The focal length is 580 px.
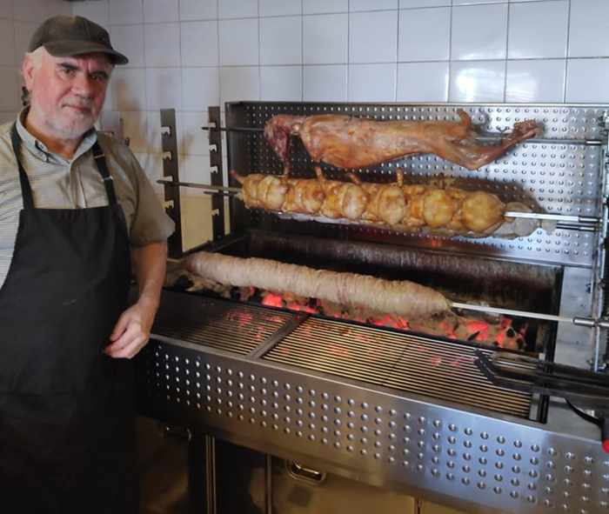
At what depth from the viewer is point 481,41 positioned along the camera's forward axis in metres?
2.21

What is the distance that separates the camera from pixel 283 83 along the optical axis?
2.63 meters

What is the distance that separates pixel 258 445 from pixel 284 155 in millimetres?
1084

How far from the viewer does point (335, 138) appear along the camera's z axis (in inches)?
79.4

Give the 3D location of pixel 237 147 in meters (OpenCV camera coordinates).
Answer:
(-0.28, -0.46, 2.47)

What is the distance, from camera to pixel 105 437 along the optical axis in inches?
61.2

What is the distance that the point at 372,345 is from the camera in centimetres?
160

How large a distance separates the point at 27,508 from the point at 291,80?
1941 millimetres

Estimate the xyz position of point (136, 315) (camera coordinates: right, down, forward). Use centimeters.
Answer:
(-43, 15, 150)

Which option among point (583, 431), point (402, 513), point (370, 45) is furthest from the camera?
point (370, 45)

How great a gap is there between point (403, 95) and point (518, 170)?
0.60 m

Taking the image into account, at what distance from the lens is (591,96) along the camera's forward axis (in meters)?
2.08

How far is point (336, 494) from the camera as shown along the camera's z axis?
1553 millimetres

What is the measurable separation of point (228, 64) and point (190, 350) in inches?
64.8

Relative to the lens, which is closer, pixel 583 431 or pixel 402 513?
pixel 583 431

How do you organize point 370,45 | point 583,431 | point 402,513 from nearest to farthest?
point 583,431
point 402,513
point 370,45

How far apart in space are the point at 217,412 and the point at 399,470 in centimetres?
51

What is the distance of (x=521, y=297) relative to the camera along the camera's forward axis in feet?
6.69

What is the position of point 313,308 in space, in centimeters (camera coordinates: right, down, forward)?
(3, 18, 208)

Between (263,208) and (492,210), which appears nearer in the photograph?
(492,210)

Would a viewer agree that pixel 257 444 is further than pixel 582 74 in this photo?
No

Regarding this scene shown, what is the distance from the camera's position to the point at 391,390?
1332 millimetres

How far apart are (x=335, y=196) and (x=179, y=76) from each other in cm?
138
